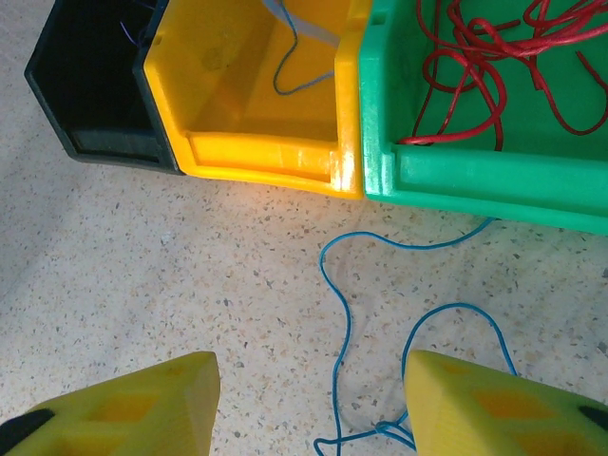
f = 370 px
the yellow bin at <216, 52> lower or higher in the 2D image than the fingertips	higher
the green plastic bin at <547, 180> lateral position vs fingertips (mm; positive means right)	91
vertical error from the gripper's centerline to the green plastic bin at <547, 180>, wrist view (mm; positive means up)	28
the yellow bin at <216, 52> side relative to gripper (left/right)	left
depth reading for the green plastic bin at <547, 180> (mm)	140
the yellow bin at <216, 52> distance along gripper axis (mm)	186
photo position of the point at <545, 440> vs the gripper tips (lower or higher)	lower
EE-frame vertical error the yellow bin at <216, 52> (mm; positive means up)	70
